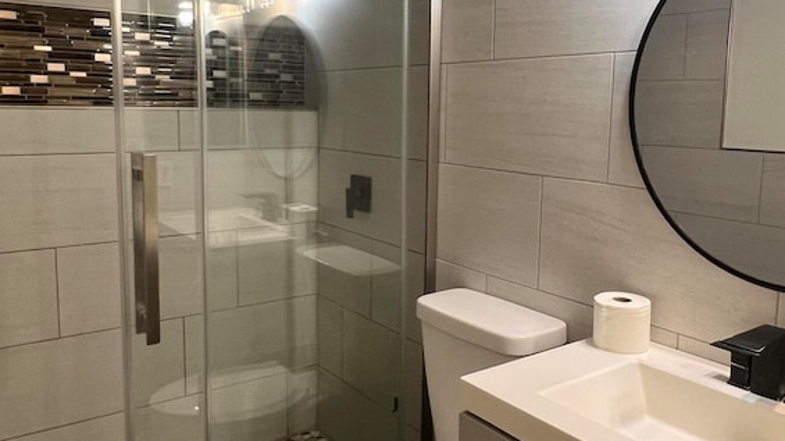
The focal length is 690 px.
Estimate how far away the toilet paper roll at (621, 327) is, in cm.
155.0
